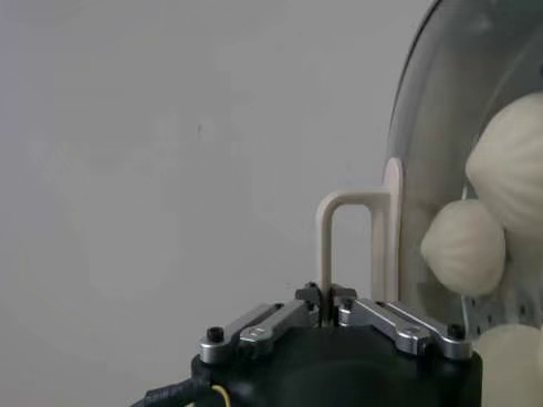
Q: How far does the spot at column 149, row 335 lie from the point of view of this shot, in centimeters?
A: 56.6 cm
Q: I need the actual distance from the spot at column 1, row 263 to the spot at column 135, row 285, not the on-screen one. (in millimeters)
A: 197 mm
